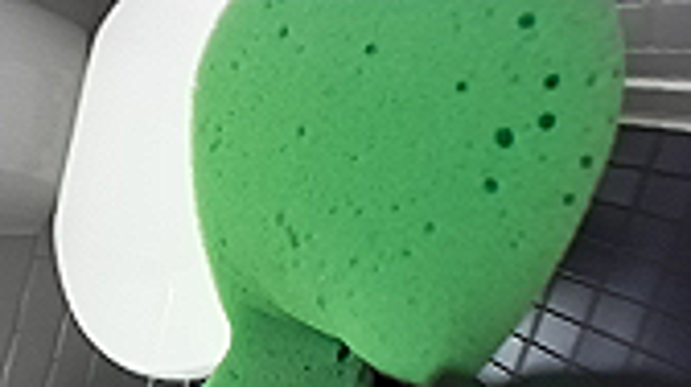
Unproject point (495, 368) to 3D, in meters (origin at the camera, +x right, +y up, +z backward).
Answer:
(0.227, -0.244, -0.507)

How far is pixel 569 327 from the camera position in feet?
1.543

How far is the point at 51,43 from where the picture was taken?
1.627 feet

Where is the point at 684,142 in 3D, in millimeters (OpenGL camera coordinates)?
(418, 65, -426)

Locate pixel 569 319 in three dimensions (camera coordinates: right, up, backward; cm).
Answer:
(31.0, -16.2, -47.3)

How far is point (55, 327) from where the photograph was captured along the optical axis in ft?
2.531

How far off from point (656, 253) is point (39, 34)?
0.847 metres

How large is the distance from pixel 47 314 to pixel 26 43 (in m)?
0.567

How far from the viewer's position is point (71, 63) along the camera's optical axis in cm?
51.2

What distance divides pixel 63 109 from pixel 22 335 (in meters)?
0.529

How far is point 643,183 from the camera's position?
447 millimetres

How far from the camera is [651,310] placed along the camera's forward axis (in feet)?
1.394

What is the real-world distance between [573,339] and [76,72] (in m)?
0.780

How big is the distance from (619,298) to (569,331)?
0.237ft

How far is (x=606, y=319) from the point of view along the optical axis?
45.1 centimetres

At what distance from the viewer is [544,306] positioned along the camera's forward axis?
0.489 meters

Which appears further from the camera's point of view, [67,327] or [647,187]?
[67,327]

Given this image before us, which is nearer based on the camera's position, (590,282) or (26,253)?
(590,282)

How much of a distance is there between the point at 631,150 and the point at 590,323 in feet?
0.750

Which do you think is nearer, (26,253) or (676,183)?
(676,183)

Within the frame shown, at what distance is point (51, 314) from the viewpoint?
0.758 m
